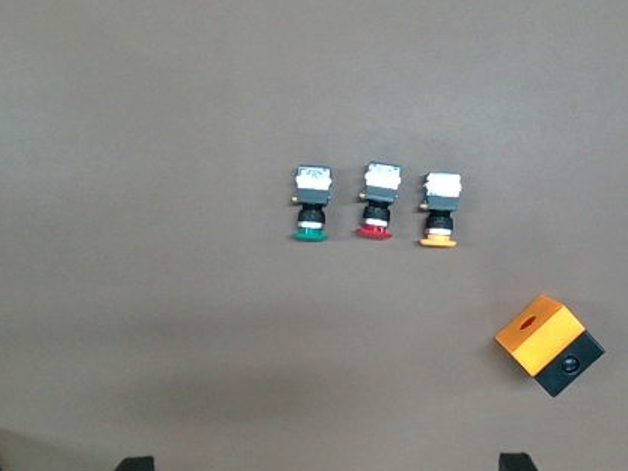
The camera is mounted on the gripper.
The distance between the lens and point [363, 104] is 0.63 m.
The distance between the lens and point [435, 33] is 0.62 m.
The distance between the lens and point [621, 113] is 0.61 m.
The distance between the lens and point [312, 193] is 0.61 m.
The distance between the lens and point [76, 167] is 0.66 m.
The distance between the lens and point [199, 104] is 0.64 m.
